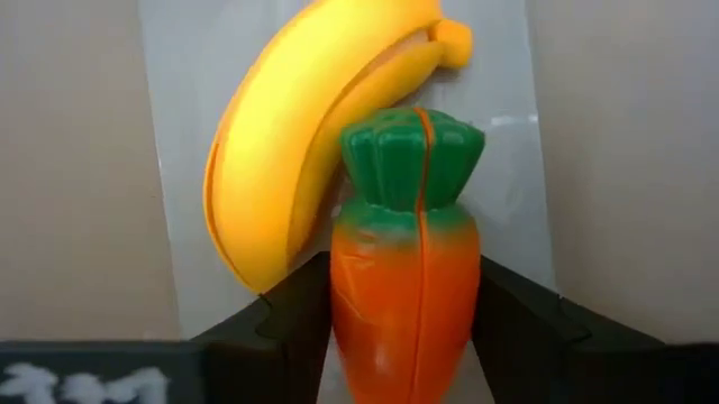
From the lens, the spot at pixel <651, 159> is about 106 mm away.
From the lens, the orange carrot @ <406, 292> is about 76 mm away.
From the lens, the yellow banana @ <292, 145> is about 86 mm away.
From the lens, the spot at pixel <616, 158> is about 108 mm away.
From the lens, the spot at pixel <426, 232> is about 77 mm away.
